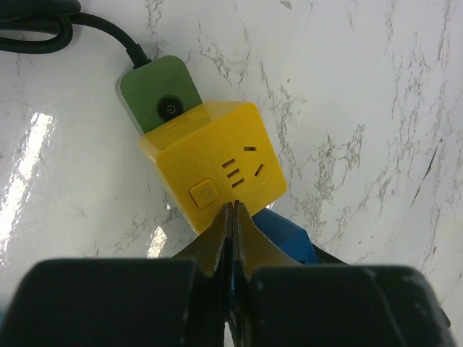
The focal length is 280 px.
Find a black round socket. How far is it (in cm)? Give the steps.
Location: (169, 105)
Endpoints: (158, 113), (180, 100)
Span in pixels = sqrt((180 - 158)^2 + (113 - 100)^2) = 26 px
Actual span ≈ 1.8 cm
Depth = focal length * actual span / span in pixels = 280 * 1.8 / 26 = 19.4 cm
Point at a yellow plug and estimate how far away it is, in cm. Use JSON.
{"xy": [213, 155], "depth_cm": 14.5}
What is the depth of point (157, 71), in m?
0.18
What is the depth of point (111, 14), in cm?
18.4
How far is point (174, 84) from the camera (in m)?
0.19
